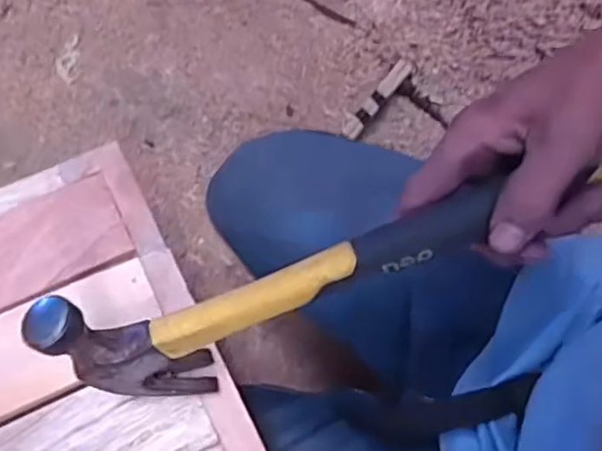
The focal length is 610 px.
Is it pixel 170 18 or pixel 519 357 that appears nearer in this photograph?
pixel 519 357

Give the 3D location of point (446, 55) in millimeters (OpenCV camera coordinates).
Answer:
(212, -248, 904)

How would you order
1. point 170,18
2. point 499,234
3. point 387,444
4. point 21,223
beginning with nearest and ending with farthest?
point 499,234, point 21,223, point 387,444, point 170,18

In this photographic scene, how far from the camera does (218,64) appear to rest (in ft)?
3.060

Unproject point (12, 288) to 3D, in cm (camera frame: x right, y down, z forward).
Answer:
(-20.6, 4.5, 43.2)

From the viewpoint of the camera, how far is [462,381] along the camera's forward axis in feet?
1.515

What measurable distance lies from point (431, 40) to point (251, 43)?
27.2cm

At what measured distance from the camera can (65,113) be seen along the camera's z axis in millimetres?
877

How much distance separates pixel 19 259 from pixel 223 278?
42.3 centimetres

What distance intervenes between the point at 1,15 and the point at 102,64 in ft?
0.552

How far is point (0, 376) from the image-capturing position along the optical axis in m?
0.407

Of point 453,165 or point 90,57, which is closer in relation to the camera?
point 453,165

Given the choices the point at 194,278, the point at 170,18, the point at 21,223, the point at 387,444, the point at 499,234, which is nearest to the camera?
the point at 499,234

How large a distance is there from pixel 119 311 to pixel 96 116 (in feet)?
1.744

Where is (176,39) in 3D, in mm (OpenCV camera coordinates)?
(-190, -285, 933)

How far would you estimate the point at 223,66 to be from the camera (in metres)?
0.933

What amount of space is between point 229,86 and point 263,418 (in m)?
0.553

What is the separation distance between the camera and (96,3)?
36.35 inches

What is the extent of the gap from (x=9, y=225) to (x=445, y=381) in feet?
1.188

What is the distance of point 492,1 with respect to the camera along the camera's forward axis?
33.35 inches

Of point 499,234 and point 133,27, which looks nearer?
point 499,234

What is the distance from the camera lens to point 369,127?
918 millimetres

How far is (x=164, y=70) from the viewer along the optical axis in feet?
3.000
